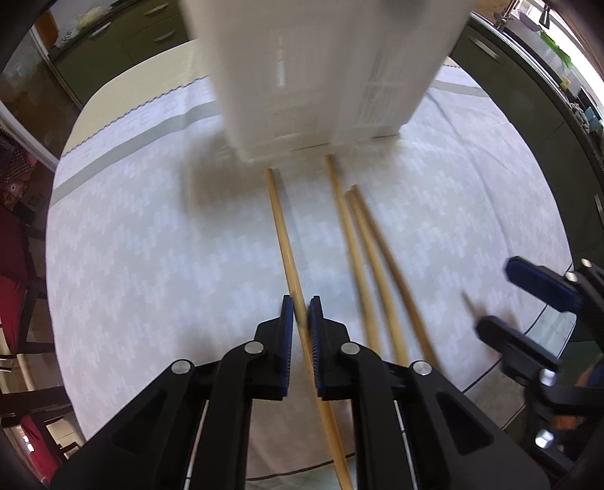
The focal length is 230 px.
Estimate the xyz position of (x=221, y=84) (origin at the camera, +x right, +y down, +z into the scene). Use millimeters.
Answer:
(-36, -75, 83)

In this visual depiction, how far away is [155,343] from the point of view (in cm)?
11.9

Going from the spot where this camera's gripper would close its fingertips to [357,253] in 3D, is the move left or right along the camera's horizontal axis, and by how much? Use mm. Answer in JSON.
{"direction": "right", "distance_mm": 35}

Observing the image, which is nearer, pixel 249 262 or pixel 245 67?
pixel 245 67

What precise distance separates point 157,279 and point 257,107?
120 mm

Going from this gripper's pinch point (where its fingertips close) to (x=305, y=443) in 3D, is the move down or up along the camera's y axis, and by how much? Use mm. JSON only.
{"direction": "down", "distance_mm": 89}

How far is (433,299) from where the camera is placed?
133 millimetres

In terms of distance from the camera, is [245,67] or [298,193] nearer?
[245,67]

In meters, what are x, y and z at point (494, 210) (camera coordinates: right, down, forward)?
(0.175, -0.033, 0.153)

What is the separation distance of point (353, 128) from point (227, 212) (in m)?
0.103

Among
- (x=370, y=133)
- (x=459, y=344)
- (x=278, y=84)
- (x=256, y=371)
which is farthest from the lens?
(x=370, y=133)

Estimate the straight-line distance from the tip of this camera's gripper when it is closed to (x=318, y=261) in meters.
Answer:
0.029

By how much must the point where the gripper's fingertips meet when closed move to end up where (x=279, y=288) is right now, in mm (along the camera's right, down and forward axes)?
(-12, -11, 1)

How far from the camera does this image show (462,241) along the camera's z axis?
0.473 feet

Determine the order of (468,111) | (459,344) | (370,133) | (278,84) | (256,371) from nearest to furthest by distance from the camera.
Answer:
(256,371) → (278,84) → (459,344) → (370,133) → (468,111)

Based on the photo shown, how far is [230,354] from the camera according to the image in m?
0.075

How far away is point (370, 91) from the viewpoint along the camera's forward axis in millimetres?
109

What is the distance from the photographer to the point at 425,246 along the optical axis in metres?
0.142

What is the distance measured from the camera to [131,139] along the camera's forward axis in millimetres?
159

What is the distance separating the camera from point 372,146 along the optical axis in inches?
6.29

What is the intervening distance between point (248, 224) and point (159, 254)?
64 millimetres

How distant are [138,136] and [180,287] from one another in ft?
0.501

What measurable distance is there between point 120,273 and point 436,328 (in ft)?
0.727

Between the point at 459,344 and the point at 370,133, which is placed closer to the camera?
the point at 459,344

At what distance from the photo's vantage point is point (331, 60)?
0.271 feet

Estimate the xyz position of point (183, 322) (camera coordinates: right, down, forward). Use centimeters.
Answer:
(-7.1, 4.6, 12.4)

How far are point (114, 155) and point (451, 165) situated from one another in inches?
12.09
